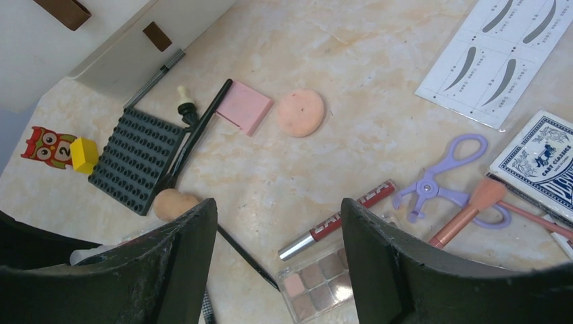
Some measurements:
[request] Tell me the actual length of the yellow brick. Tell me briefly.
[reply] It measures roughly 2.2 inches.
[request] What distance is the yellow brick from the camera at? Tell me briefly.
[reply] I'd estimate 17.1 inches.
